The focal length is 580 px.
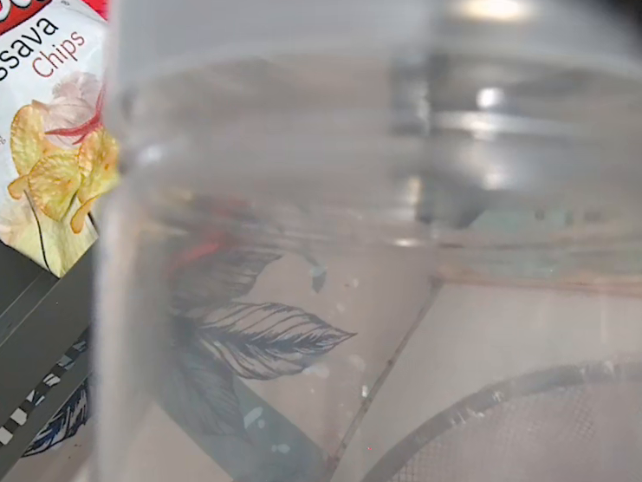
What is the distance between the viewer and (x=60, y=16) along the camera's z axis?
471 mm

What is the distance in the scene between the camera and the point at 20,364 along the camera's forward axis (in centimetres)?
36.6

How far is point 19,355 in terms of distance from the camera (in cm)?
36.5

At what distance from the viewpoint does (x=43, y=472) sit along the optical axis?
1.722ft

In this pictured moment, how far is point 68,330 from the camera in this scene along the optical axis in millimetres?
384

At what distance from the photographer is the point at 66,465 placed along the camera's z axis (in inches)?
21.09
